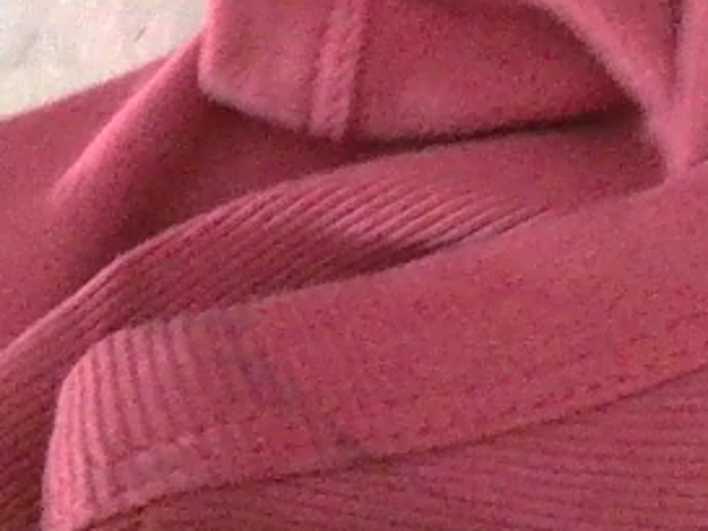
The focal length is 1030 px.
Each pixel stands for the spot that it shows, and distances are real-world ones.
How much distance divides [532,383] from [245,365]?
2.4 centimetres

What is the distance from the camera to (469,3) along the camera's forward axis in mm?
134

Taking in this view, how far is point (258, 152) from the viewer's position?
140mm

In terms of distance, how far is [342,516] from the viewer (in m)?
0.084

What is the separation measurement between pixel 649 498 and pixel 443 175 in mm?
50

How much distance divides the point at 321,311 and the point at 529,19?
0.062 m

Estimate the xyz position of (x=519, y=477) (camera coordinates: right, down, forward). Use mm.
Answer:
(14, 18, 86)

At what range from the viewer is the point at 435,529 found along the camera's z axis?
0.280 feet

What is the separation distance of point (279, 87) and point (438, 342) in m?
0.057

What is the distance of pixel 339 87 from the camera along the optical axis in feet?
0.436

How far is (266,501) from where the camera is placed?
0.274ft

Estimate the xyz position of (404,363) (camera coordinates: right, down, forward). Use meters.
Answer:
(0.004, 0.008, 0.088)

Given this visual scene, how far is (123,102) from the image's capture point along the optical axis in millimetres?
145

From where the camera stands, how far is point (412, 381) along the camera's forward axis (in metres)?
0.087

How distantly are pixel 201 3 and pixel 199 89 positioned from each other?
3.0 cm

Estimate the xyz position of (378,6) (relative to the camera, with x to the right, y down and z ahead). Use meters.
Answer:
(0.003, -0.034, 0.134)

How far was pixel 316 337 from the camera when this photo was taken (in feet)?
0.294
